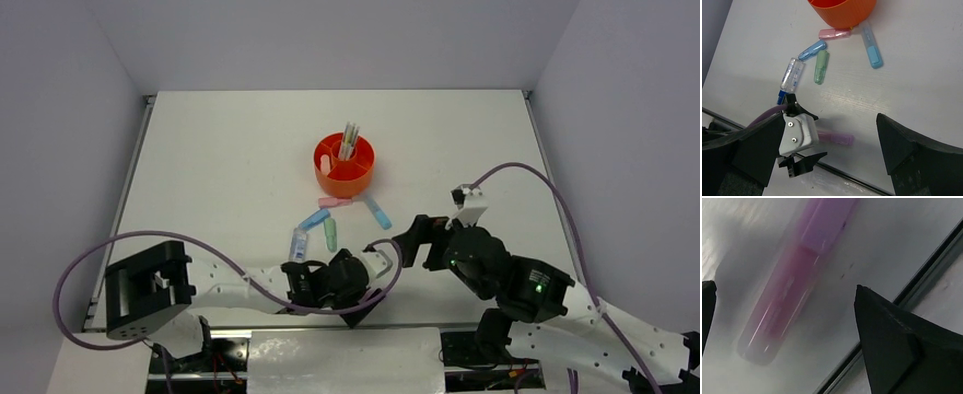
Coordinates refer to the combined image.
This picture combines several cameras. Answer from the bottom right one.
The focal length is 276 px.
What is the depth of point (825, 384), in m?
0.172
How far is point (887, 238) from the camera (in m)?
0.153
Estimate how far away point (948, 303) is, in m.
0.158
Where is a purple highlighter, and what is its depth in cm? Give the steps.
Location: (805, 257)
Edge pixels: (782, 254), (817, 272)
Span in pixels = √((817 − 782)² + (272 − 254)²) = 39 px
Real span ≈ 2.1 cm
Depth = focal length × real span / span in pixels = 276 × 2.1 / 39 = 14.9 cm
